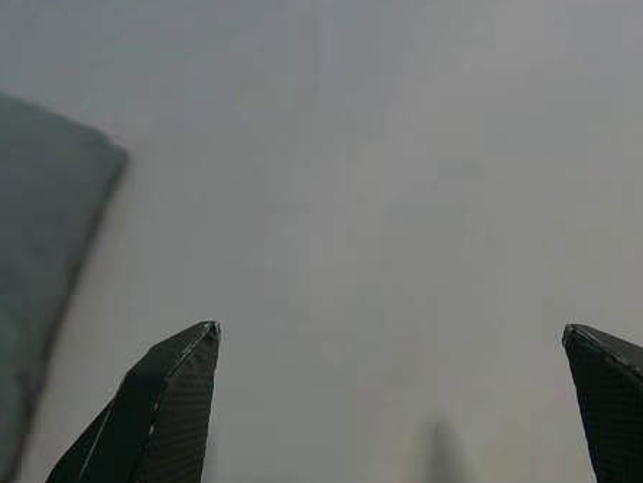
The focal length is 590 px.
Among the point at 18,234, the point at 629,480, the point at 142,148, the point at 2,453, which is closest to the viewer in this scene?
the point at 629,480

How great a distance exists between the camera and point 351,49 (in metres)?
0.323

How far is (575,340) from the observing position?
102 mm

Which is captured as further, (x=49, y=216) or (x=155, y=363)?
(x=49, y=216)

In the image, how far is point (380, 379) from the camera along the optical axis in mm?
186

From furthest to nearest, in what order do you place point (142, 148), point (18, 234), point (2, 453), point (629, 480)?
point (142, 148) > point (18, 234) > point (2, 453) > point (629, 480)

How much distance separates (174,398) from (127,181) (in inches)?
9.40

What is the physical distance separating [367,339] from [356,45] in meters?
0.191

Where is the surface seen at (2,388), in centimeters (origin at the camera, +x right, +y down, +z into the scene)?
(-12.3, 5.7, 22.4)

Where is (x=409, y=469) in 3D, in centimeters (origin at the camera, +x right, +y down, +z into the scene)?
(2.6, 6.7, 16.6)

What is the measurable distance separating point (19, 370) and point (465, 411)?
0.574 feet

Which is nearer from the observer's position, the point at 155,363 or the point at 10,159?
the point at 155,363

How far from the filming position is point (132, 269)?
258mm

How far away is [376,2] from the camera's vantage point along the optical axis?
350 millimetres

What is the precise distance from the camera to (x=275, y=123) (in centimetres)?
29.9

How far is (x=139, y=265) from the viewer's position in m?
0.259

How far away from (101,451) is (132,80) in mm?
343

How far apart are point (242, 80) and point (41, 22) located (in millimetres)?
261

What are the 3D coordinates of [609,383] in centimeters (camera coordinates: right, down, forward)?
(4.6, 2.3, 8.9)

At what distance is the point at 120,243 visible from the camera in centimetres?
27.2

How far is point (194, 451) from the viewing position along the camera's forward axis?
0.294 ft

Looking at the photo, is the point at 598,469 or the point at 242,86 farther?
the point at 242,86
